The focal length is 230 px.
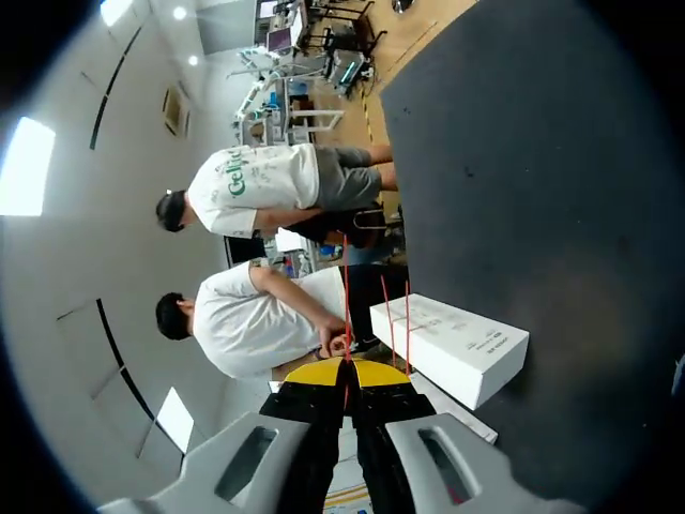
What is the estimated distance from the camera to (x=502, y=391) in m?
0.251

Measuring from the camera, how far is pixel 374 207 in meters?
1.391

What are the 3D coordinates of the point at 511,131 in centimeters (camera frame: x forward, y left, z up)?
(18.5, -19.7, 15.8)

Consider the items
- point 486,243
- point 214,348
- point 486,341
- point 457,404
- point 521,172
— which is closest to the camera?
point 521,172

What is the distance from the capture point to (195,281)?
10.953 feet

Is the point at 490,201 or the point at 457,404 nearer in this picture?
the point at 490,201

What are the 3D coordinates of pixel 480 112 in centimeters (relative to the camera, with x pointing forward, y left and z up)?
(21.7, -17.8, 20.1)

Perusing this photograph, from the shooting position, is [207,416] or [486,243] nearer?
[486,243]

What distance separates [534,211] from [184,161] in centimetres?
449.0

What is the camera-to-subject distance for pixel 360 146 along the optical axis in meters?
2.219

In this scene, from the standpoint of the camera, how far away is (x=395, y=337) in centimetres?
35.2

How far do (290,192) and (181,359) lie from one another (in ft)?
9.415

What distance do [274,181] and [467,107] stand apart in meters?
0.848

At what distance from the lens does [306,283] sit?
0.862 metres

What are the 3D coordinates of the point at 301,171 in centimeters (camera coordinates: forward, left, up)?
(95.7, 21.5, 41.1)

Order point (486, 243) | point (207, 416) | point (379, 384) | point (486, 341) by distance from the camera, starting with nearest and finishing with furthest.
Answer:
point (379, 384) → point (486, 341) → point (486, 243) → point (207, 416)

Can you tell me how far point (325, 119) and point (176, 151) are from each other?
2.518 metres

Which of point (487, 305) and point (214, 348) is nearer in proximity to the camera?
point (487, 305)

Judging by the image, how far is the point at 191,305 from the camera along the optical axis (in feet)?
2.620

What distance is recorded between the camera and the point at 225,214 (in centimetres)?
85.0

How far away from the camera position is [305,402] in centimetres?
6.2

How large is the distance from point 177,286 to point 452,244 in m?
3.531

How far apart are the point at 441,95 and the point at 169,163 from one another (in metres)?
3.764
